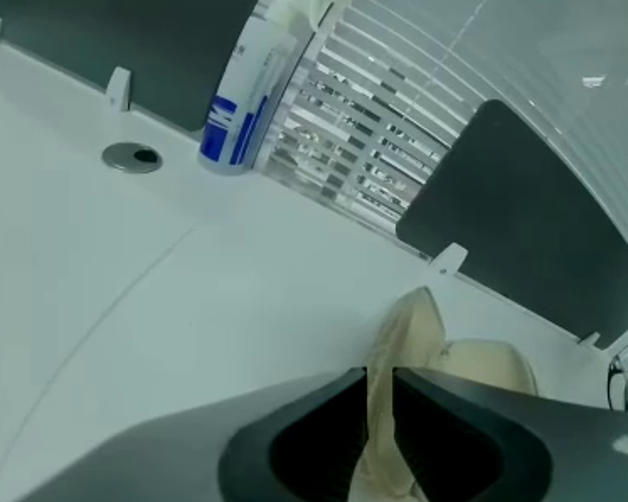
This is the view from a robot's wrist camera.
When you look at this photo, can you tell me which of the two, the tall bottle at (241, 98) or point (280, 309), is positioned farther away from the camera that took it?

The tall bottle at (241, 98)

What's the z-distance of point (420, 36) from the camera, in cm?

25.3 centimetres

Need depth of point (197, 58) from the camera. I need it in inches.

11.1 inches

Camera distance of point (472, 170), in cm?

28.3 centimetres

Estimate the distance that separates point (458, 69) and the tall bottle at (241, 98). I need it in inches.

11.2 inches

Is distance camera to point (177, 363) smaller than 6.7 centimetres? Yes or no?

No

